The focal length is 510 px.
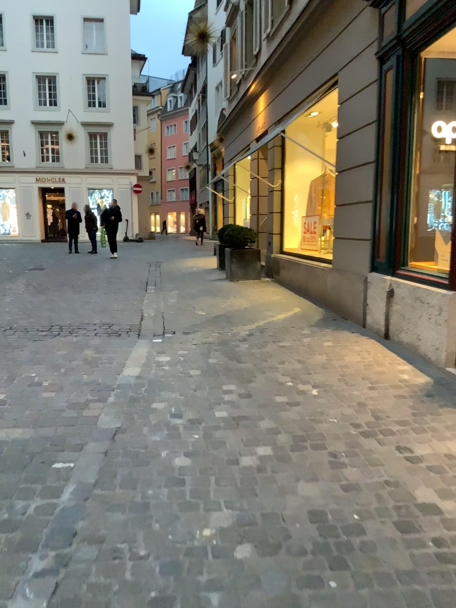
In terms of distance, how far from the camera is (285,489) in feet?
7.58

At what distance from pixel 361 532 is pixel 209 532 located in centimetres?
60

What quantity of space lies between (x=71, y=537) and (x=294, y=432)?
1.37 meters

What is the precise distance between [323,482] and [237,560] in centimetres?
68

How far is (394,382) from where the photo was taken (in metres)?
3.70

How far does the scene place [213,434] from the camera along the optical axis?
9.44 ft

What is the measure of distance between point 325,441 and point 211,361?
5.54 feet

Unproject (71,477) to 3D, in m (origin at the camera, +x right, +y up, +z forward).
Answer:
(-0.74, -0.82, 2.41)

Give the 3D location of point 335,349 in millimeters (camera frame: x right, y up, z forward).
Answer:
(976, -413, 4616)

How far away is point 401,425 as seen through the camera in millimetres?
2970

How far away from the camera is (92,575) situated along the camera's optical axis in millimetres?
1757

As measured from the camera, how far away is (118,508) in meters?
2.16

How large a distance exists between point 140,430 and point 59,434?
447mm

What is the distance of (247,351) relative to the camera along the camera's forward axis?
457cm

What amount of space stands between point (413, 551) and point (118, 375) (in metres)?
2.56

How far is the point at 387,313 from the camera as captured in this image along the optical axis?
16.0ft

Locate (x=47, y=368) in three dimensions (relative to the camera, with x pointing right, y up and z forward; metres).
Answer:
(-1.43, -0.51, 4.02)

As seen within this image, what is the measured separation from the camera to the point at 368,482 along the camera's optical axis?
2367mm
